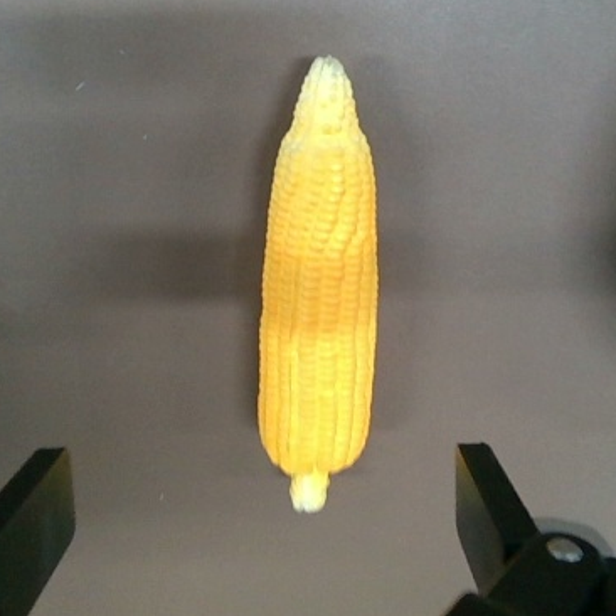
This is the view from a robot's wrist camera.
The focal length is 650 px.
Say how the jaws should travel, in their own frame, to arrive at the corn. Answer in cm.
Answer:
1.7 centimeters right, then 2.9 centimeters up, then 9.4 centimeters forward
